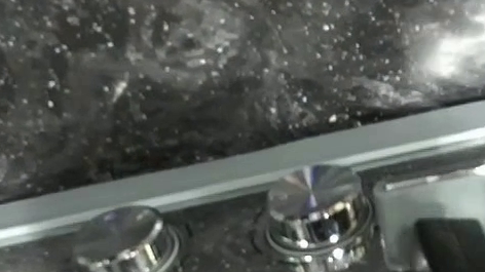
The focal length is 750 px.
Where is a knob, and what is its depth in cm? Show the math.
Pixel: (126, 244)
Edges: (72, 257), (176, 257)
Size in pixels = 176 − 72 = 104 px
True size ≈ 2.8 cm
Distance from the camera = focal length × true size ÷ size in pixels = 750 × 2.8 ÷ 104 = 20.2 cm
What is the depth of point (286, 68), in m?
0.243
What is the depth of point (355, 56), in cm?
24.2
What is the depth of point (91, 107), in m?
0.247
